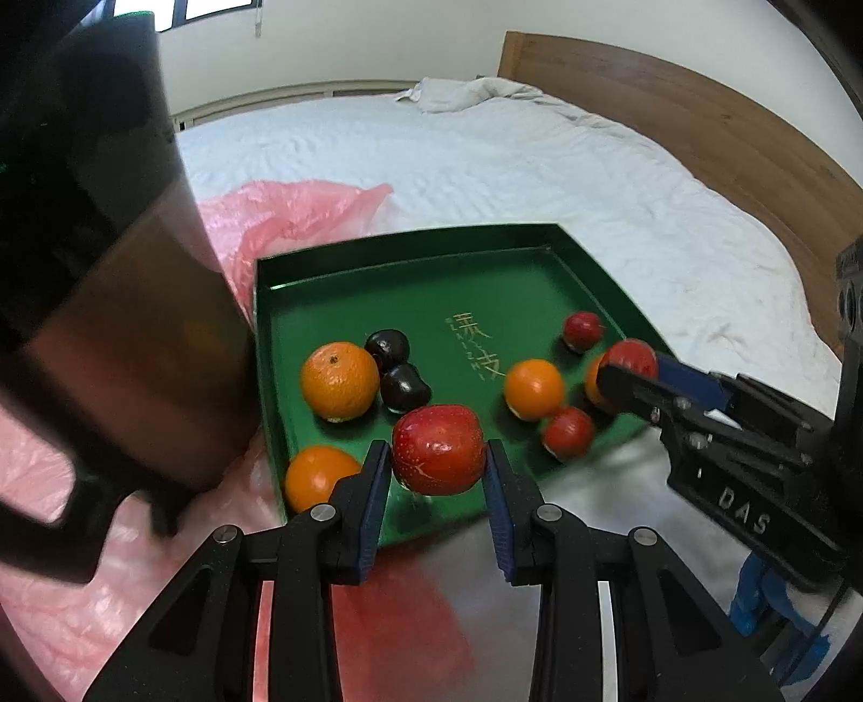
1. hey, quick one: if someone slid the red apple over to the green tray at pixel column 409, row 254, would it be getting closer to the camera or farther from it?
farther
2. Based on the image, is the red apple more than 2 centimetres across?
yep
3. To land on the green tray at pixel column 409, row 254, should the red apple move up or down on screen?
up
